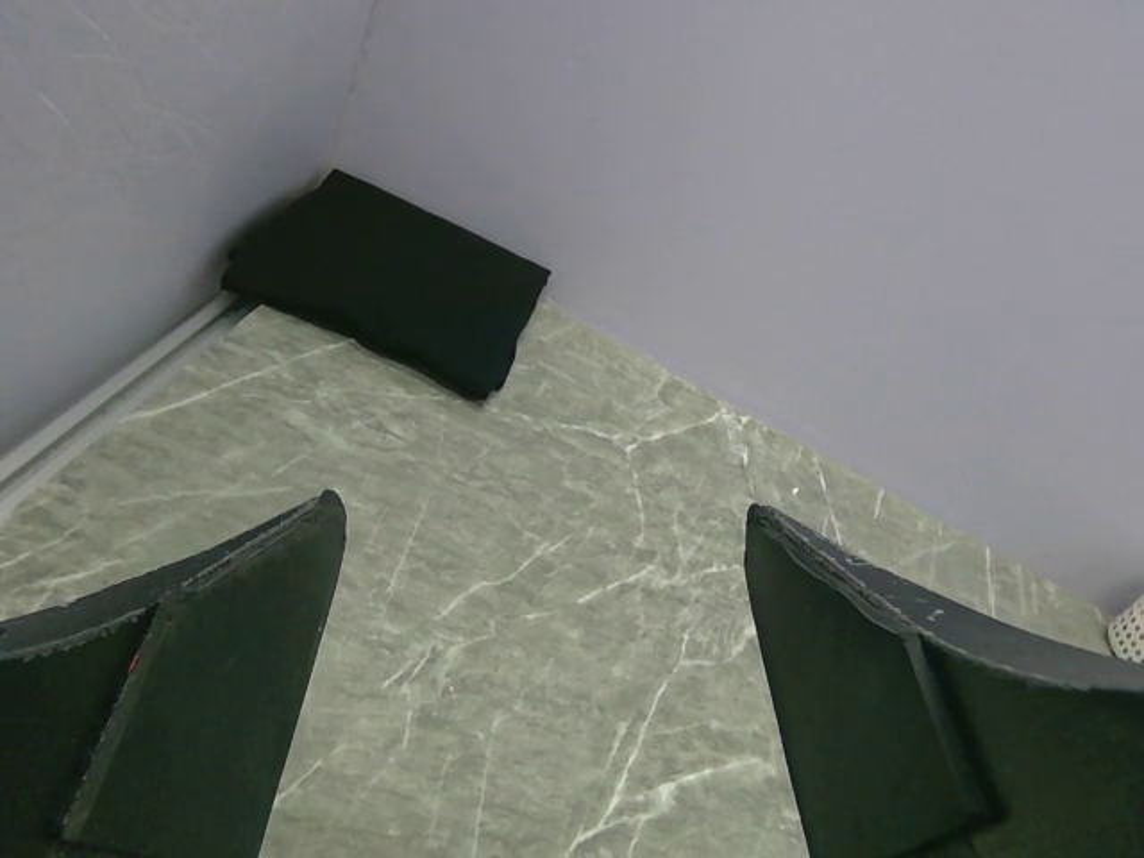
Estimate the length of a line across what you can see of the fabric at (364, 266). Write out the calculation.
True size ≈ 23.1 cm
Endpoints: (267, 222), (519, 337)
Size in pixels = √((519 − 267)² + (337 − 222)²) = 277 px
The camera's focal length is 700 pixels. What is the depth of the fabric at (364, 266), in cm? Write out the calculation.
Depth = focal length × true size ÷ size in pixels = 700 × 23.1 ÷ 277 = 58.4 cm
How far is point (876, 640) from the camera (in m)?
0.09
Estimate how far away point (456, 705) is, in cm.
39.2
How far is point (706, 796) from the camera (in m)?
0.42
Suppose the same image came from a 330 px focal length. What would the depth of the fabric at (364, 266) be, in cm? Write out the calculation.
Depth = focal length × true size ÷ size in pixels = 330 × 23.1 ÷ 277 = 27.5 cm
